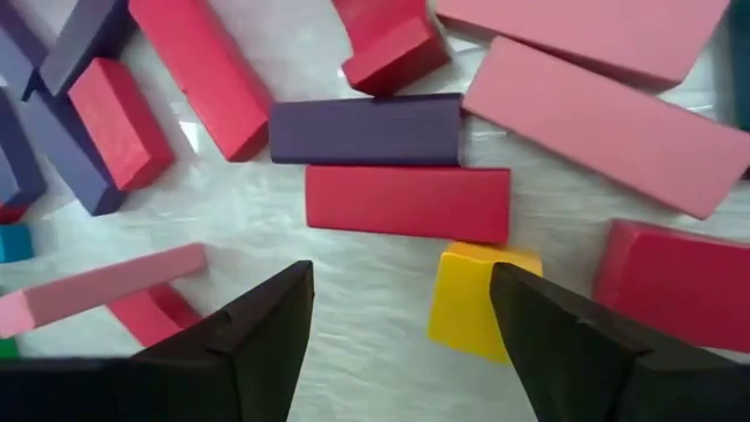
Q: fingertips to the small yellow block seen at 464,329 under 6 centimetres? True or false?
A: True
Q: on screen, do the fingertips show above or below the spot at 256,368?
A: Above
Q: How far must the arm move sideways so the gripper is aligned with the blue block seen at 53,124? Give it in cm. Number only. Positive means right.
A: -18.9
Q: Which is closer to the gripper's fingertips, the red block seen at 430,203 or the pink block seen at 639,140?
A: red block
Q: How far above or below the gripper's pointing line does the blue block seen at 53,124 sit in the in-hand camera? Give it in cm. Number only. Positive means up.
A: 2.7
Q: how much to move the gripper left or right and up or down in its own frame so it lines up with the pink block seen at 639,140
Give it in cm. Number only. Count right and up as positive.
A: [6.4, 3.7]
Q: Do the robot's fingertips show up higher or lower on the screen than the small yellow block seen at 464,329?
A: Higher
